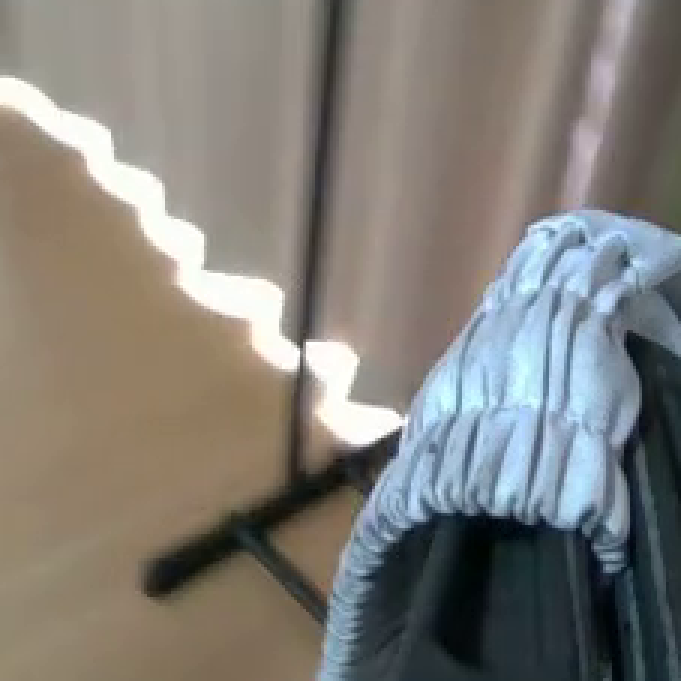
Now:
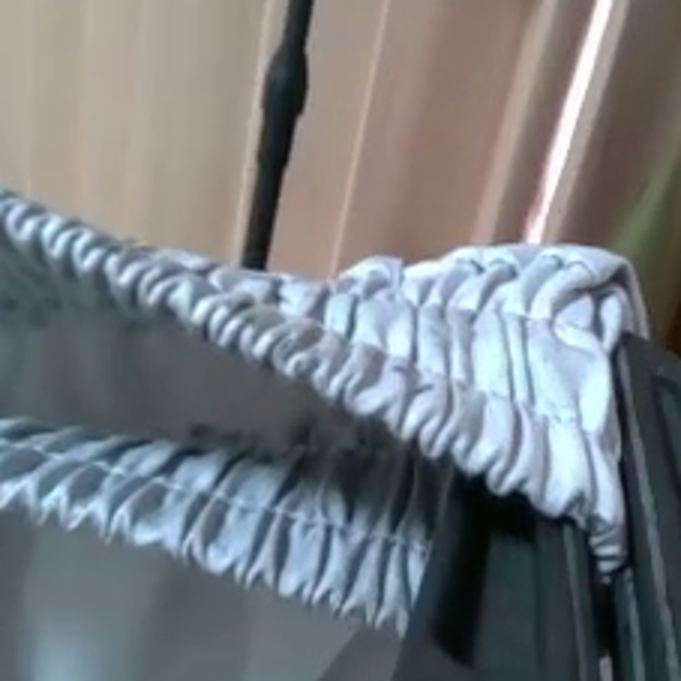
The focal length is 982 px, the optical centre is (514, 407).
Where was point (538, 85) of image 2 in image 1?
out of view
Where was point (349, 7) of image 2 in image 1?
out of view
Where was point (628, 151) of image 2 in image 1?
out of view
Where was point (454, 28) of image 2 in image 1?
out of view
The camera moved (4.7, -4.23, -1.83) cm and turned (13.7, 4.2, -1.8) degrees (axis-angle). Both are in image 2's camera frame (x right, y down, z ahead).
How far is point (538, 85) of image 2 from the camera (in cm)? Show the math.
In image 1: out of view, so can't triangulate
Depth by eye ≈ 77.6 cm
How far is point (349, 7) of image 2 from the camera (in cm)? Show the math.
In image 1: out of view, so can't triangulate
Depth by eye ≈ 88.4 cm
